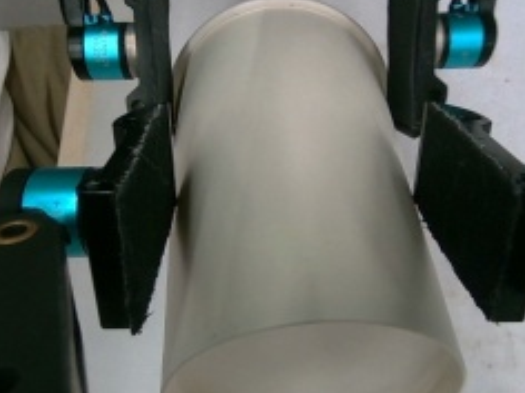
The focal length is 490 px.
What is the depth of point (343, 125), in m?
0.10
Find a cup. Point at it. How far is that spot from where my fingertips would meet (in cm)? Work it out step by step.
Where the fingertips would meet: pixel (295, 194), depth ≈ 11.2 cm
Cup: pixel (285, 209), depth ≈ 8.0 cm
Forward = object depth − fingertip depth = 8.0 − 11.2 = -3.2 cm
Right of the fingertips ≈ -0.4 cm
Down from the fingertips ≈ 0.1 cm
Distance = √(forward² + right² + down²) = √((-3.2)² + (-0.4)² + 0.1²) = 3.2 cm
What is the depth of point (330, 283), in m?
0.07
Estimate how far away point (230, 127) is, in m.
0.10
